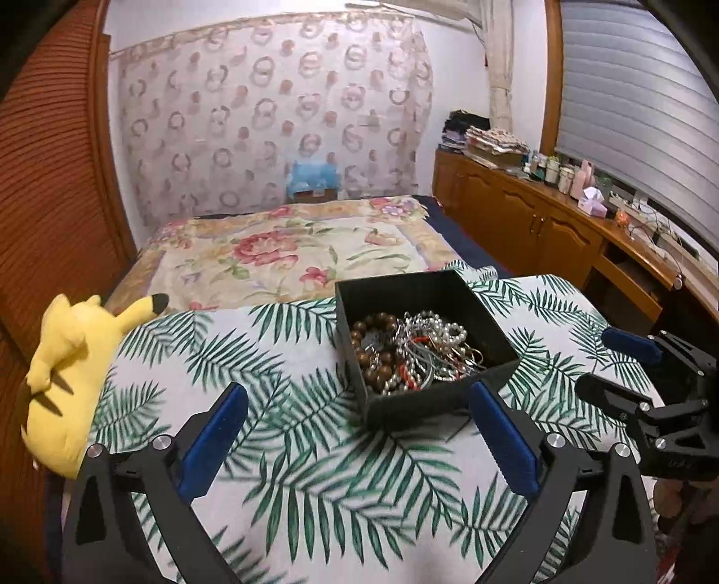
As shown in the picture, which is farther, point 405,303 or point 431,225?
point 431,225

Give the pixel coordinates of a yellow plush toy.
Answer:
[67,373]

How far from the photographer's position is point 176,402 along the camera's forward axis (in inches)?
8.17

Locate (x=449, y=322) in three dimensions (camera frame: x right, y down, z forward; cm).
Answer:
(9.8, 1.8, 29.2)

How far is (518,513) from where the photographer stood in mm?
141

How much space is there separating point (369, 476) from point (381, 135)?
2.08m

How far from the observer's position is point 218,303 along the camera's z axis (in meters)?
0.73

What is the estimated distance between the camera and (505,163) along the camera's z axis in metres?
1.37

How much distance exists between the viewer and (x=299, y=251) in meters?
0.98

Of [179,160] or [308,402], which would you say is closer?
[308,402]

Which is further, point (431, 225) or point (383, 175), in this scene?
point (383, 175)

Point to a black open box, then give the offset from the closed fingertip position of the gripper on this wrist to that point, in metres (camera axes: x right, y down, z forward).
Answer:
[450,395], offset (0.067, 0.032, 0.059)

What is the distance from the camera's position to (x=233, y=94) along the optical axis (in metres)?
1.28

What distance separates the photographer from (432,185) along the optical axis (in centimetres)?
209.5

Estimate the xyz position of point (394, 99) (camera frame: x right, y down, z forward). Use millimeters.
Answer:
(252, -1478, 1561)

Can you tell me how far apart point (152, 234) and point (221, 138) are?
3.030 ft

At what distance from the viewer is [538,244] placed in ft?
3.93

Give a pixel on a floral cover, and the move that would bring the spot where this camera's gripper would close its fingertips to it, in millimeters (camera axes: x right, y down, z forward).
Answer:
(291, 250), offset (-250, -239, 859)

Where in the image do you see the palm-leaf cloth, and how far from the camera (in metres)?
(287, 369), 0.248 metres

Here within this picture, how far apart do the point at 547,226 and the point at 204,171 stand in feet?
7.03

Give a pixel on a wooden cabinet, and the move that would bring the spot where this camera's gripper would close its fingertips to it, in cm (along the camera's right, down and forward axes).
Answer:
(561, 230), offset (96.8, -39.7, 89.8)

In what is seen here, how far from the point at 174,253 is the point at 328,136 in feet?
4.44
